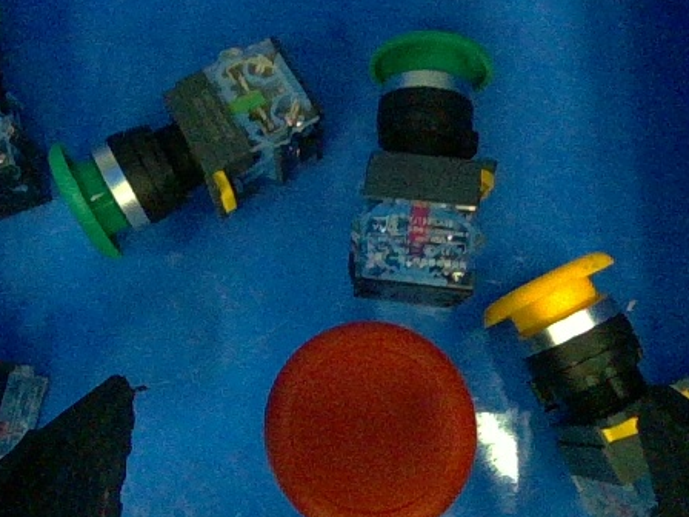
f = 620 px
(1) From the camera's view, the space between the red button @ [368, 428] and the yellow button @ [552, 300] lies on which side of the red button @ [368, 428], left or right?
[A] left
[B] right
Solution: [B]
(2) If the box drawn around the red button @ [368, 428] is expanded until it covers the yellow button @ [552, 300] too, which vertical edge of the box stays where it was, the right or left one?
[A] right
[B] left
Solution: [B]
